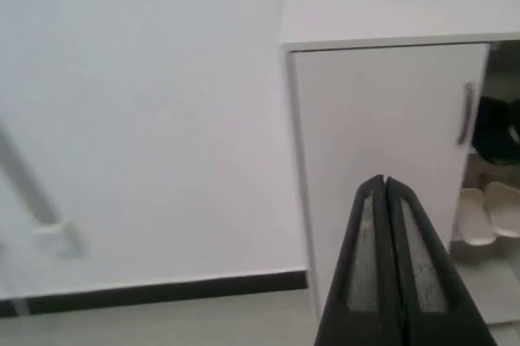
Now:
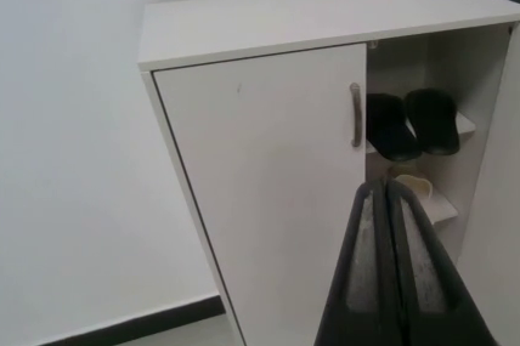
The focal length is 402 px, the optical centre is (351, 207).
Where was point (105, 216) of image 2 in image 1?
[217, 181]
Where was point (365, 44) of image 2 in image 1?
[488, 44]
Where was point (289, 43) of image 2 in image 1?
[417, 37]
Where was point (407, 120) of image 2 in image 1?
[511, 126]
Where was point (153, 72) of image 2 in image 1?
[293, 52]
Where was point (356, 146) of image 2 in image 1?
[460, 144]
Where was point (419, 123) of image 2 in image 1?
out of view
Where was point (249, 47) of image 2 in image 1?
[380, 39]
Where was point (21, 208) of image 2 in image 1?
[154, 164]
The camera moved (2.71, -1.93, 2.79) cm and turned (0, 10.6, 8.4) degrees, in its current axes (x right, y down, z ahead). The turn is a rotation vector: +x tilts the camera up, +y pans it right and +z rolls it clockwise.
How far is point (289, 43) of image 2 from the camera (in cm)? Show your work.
Same point in image 1: (417, 37)
Lens distortion: small
With the camera's turn undone = (417, 37) rotated by (0, -10.6, -8.4) degrees = (317, 36)
Disparity in x = 317 - 289 = 28 px
Pixels from centre = 317 - 351 = -34 px
Depth = (focal length * move right - pixels from centre * move ahead) / disparity = (402 * 2.71 - (-34) * 2.79) / 28 = (1089.42 - (-94.86)) / 28 = 1184.28 / 28 = 42.3 cm
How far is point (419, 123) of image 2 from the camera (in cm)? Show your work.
Same point in image 1: out of view, so can't triangulate
Estimated depth ~ 68.2 cm
